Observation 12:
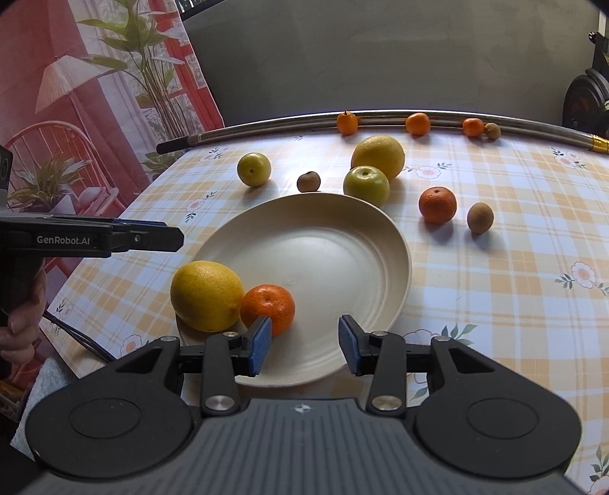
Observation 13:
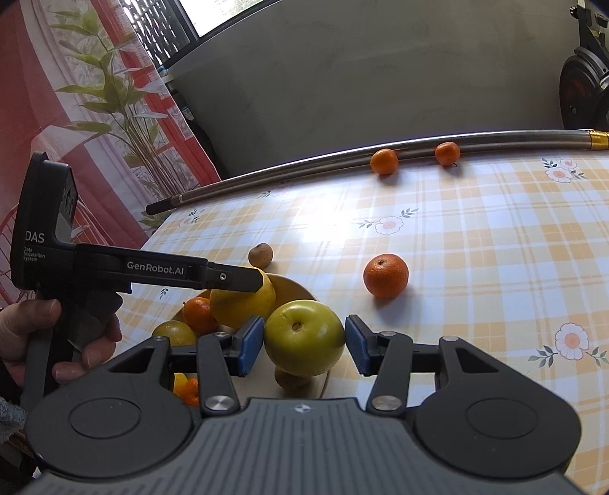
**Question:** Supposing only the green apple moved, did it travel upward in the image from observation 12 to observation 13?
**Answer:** no

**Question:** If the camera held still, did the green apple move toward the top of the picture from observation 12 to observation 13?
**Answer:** no

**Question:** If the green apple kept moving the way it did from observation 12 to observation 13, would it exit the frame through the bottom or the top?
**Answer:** the bottom

